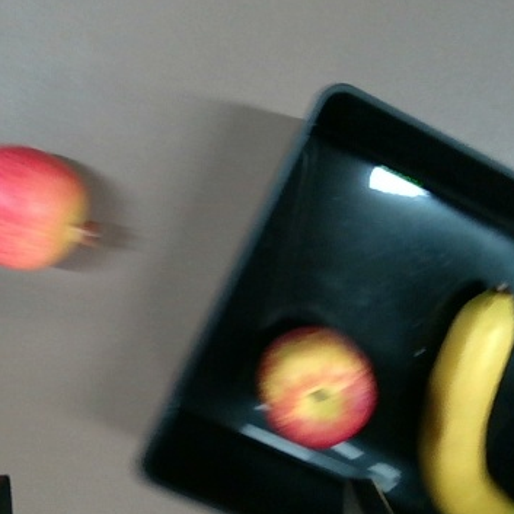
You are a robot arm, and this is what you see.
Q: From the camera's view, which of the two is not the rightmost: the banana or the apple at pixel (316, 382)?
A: the apple
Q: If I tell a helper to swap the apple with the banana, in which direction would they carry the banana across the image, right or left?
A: left
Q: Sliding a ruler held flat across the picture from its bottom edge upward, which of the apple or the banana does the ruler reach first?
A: the banana
